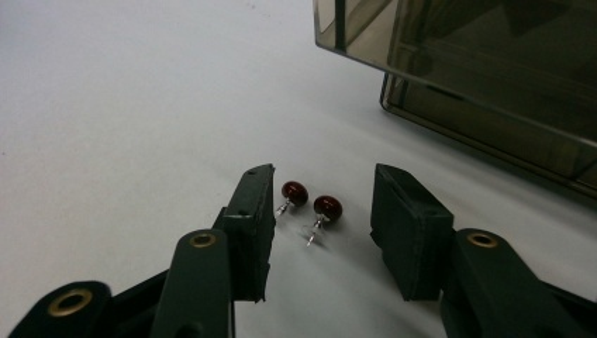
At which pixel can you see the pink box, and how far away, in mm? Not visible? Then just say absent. absent
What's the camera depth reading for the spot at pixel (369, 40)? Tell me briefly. 63 millimetres or so.
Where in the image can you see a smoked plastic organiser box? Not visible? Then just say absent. (480, 78)
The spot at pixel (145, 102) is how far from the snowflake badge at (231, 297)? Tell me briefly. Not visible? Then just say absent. absent
